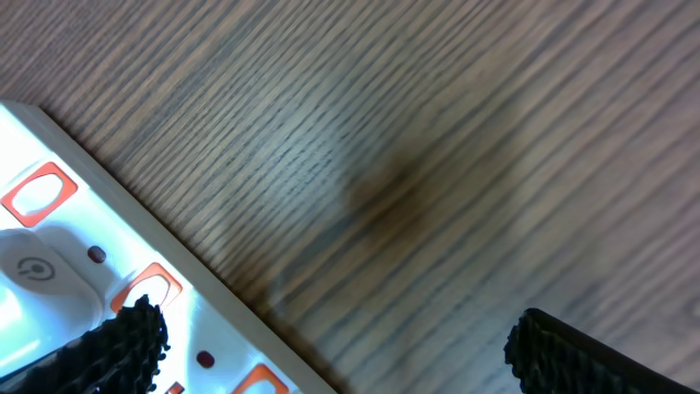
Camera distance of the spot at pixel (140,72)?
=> Maybe 0.148 meters.
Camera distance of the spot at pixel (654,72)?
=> Maybe 0.136 meters.
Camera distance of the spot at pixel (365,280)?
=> Maybe 0.147 meters.
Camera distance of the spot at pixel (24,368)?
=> Maybe 0.101 meters.
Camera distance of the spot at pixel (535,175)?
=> Maybe 0.141 meters.
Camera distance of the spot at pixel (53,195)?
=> Maybe 0.129 meters.
